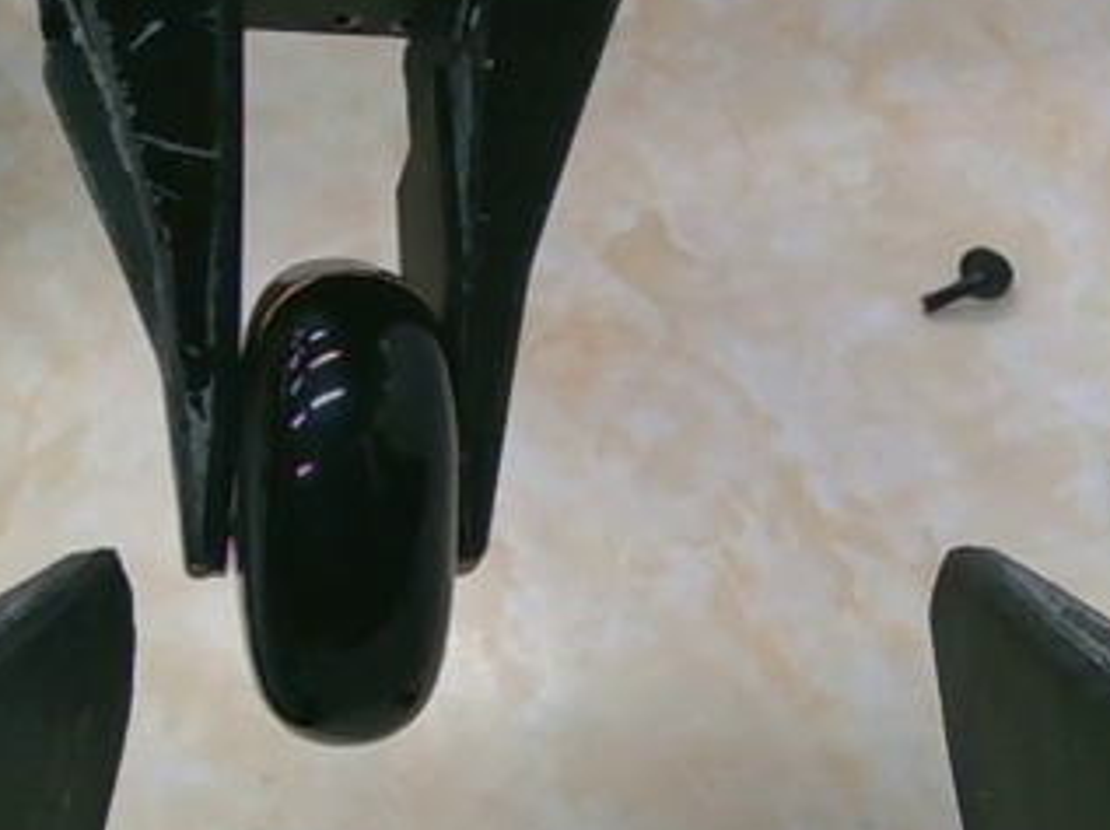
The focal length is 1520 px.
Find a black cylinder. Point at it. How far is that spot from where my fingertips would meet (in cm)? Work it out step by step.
Where the fingertips would meet: at (534, 587), depth ≈ 14.9 cm
Black cylinder: at (351, 436), depth ≈ 15.6 cm
Ahead = object depth - fingertip depth = 15.6 - 14.9 = 0.7 cm
Right of the fingertips ≈ -1.9 cm
Down from the fingertips ≈ -1.4 cm
Straight-line distance = √(ahead² + right² + down²) = √(0.7² + (-1.9)² + (-1.4)²) = 2.5 cm
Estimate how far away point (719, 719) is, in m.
0.417
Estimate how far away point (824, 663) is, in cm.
42.4
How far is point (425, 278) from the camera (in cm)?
18.4
